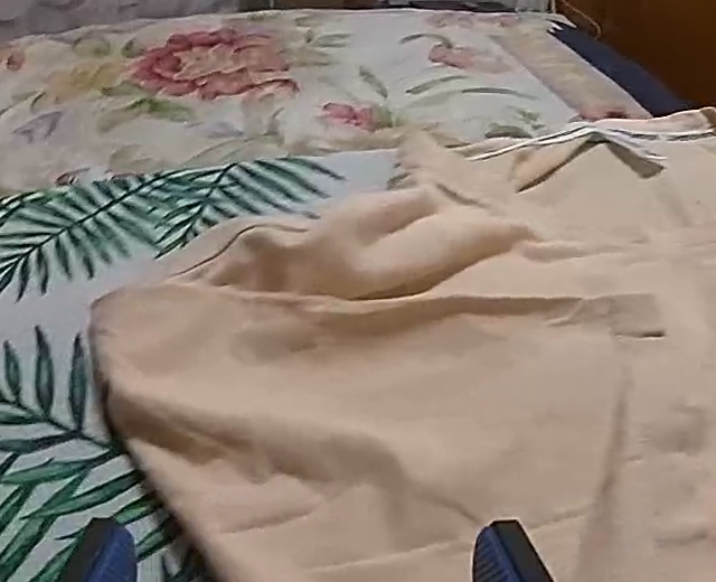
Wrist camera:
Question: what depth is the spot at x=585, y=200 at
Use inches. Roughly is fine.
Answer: Maybe 11 in.

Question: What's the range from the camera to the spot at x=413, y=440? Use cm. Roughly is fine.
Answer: Depth: 18 cm.

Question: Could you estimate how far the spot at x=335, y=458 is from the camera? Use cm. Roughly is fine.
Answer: Somewhere near 17 cm.

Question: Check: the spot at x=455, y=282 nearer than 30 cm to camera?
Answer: yes

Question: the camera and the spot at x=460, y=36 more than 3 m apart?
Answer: no

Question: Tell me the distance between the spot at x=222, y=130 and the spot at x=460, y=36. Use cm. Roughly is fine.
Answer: The distance is about 59 cm.

